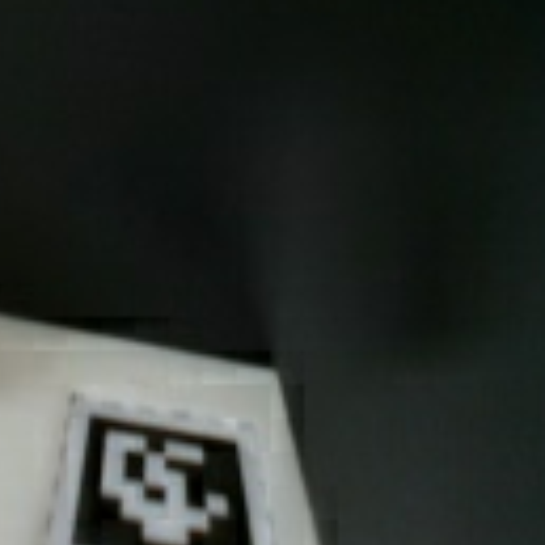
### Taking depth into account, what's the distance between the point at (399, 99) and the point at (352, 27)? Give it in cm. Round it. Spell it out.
One centimetre.

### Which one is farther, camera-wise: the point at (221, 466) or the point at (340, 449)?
The point at (340, 449).

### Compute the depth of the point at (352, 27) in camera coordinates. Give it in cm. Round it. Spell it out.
Ten centimetres.

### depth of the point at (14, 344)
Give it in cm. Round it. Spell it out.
Nine centimetres.

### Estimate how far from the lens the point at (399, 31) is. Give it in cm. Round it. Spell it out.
Ten centimetres.

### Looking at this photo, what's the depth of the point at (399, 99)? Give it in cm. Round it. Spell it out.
Ten centimetres.

